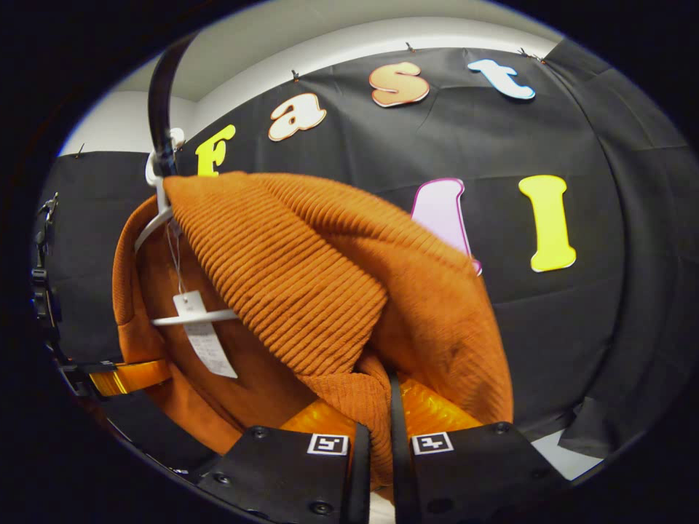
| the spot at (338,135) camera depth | 64.4 centimetres |
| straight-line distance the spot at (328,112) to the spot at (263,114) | 32.4 centimetres |
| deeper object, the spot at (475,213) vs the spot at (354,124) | the spot at (354,124) |
